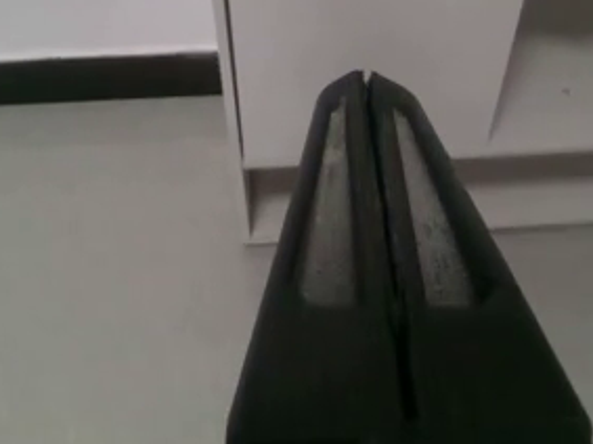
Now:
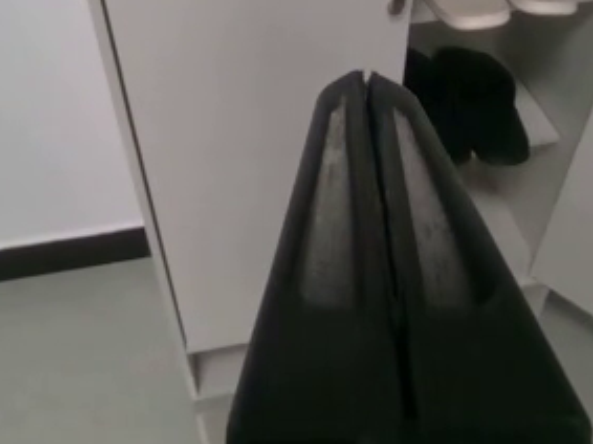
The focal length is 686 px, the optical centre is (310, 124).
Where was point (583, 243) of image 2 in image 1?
out of view
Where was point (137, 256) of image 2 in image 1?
[197, 95]
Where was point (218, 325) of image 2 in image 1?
[289, 126]
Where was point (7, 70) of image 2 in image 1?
out of view
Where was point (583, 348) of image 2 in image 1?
out of view
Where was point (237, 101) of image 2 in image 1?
out of view
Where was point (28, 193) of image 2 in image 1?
out of view
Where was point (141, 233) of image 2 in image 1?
[205, 65]
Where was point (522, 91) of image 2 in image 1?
out of view
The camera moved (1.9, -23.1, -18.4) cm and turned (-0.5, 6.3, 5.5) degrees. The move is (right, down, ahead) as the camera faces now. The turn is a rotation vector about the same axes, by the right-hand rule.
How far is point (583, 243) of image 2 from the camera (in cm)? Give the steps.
Match in image 1: out of view, so can't triangulate
Depth ≈ 80.4 cm
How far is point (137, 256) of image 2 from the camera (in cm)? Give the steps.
Match in image 1: (197, 95)
Lens distortion: small
Without the rotation = (197, 95) rotated by (0.5, -6.3, -5.5) degrees = (115, 103)
Disparity in y = 103 - 256 = -153 px
Pixels from centre = 103 - 124 = -21 px
Depth = (focal length * move down - pixels from centre * move ahead) / disparity = (686 * (-23.1) - (-21) * (-18.4)) / (-153) = (-15846.6 - 386.4) / (-153) = -16233 / (-153) = 106.1 cm
